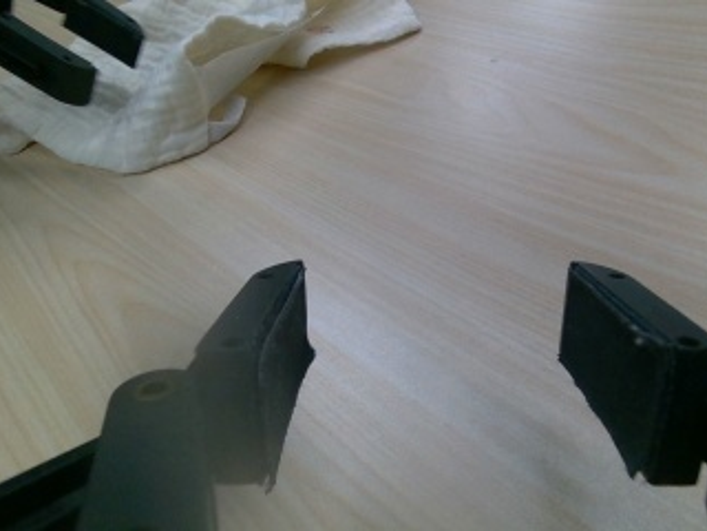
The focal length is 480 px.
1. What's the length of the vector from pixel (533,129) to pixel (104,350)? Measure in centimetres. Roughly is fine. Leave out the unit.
20
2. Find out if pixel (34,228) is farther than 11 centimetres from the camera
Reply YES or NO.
YES.
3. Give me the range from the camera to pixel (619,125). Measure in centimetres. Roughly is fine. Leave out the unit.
19
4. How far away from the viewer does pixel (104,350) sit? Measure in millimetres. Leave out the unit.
185
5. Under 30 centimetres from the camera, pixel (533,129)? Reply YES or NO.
YES.
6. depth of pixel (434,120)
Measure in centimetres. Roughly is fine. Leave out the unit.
23
